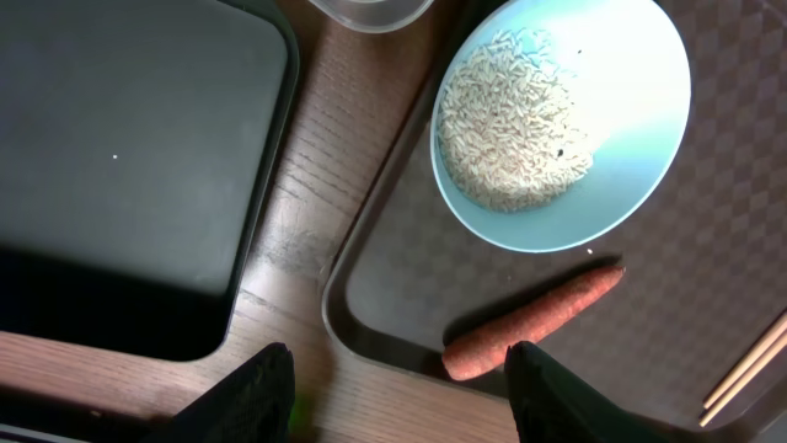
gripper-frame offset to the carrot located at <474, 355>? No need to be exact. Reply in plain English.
In the end effector's own frame, reaching the carrot located at <474, 355> takes a move of 2 in right, 5 in down and 5 in forward.
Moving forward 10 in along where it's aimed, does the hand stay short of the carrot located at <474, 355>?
no
